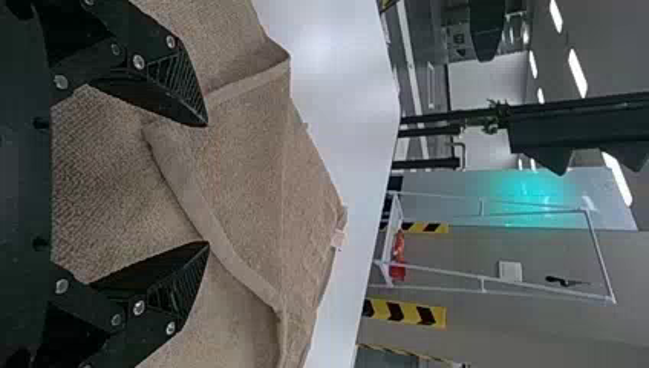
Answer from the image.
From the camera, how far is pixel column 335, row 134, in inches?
18.8 inches.
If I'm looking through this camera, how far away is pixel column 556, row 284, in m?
1.856 metres.
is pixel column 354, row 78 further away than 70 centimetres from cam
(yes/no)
No.
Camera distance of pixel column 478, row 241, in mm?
2198 millimetres.
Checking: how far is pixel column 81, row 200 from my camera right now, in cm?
16.5 centimetres.
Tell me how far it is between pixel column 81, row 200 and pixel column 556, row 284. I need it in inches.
89.3 inches.
